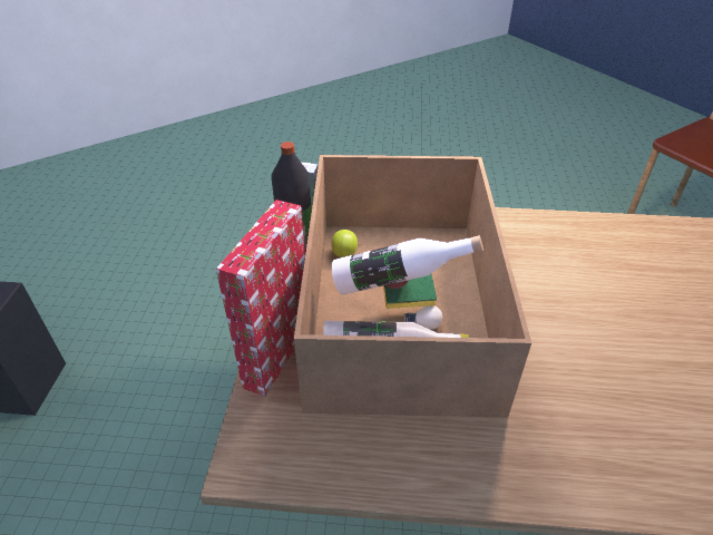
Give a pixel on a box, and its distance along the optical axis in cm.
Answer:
(264,294), 99.8 cm

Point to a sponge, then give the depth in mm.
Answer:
(411, 293), 1224 mm

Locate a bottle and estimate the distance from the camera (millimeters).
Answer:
[397,263], 1101 millimeters

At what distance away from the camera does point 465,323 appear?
4.155 ft

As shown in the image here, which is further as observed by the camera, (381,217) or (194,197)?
(194,197)

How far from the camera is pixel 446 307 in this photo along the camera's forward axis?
1306mm

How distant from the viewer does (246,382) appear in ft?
3.66

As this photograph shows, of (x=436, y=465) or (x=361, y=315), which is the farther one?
(x=361, y=315)

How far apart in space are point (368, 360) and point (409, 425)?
7.32 inches

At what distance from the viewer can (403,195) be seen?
1.46 meters

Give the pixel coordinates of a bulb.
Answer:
(426, 317)

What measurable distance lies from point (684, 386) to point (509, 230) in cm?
57.3

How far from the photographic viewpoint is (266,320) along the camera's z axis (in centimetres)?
103.5

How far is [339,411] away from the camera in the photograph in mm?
1089

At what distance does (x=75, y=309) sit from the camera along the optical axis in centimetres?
222.3

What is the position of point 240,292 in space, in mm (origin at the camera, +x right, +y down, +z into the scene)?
(-194, 42, 935)

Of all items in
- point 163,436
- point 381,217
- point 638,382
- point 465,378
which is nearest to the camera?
point 465,378

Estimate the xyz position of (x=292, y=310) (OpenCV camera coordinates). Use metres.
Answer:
(-0.130, 0.087, 1.144)

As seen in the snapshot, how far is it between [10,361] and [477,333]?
1.42m

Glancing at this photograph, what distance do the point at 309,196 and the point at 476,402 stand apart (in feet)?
1.98

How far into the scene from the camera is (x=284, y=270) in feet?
3.46
